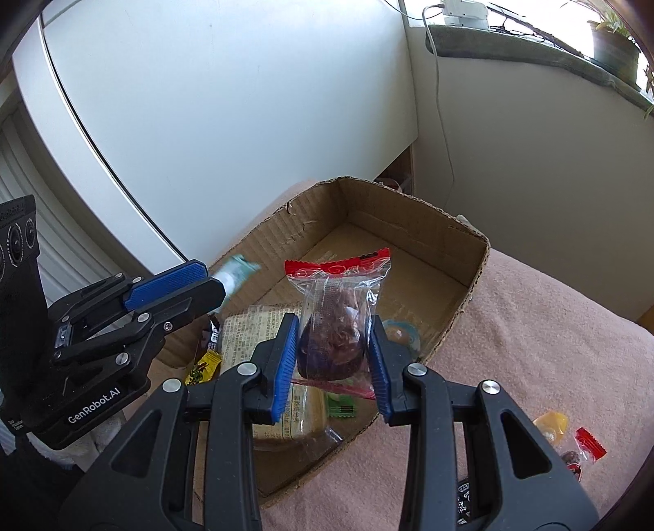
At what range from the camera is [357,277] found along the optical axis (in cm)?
11.4

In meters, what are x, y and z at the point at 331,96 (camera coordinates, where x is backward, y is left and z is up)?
(-0.344, -0.005, 0.257)

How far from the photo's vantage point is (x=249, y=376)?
0.073m

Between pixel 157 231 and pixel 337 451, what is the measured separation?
0.897ft

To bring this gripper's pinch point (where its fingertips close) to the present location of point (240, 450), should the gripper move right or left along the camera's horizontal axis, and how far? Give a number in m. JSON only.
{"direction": "left", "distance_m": 0.022}

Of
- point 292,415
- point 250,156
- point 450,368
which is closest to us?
point 292,415

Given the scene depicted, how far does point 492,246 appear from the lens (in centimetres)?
63.7

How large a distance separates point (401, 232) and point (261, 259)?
13.3 centimetres

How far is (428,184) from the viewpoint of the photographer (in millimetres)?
683

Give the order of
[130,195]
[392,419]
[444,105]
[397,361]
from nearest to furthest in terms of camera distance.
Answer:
[392,419] → [397,361] → [130,195] → [444,105]

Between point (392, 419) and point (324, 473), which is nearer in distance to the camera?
point (392, 419)

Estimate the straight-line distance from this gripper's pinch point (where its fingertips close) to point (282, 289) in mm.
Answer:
123

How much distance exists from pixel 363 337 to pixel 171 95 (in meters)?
0.280

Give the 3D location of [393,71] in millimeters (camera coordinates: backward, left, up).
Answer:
(-419, -140, 399)

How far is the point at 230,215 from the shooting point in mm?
308

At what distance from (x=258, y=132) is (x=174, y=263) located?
19.4 centimetres

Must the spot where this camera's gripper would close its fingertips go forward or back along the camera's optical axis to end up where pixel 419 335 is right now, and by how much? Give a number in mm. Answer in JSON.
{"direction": "forward", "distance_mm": 39}

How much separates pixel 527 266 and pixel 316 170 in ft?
1.090

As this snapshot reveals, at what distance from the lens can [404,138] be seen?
0.557 meters

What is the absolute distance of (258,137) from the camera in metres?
0.290

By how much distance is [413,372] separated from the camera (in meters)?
0.075

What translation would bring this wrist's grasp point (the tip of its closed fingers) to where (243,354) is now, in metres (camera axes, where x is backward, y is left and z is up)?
(-0.038, 0.063, -0.034)

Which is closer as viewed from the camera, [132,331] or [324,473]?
[132,331]

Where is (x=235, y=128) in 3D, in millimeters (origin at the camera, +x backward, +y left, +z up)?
(-259, 112, 155)

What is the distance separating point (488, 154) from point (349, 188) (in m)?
0.467

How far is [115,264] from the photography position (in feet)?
0.986
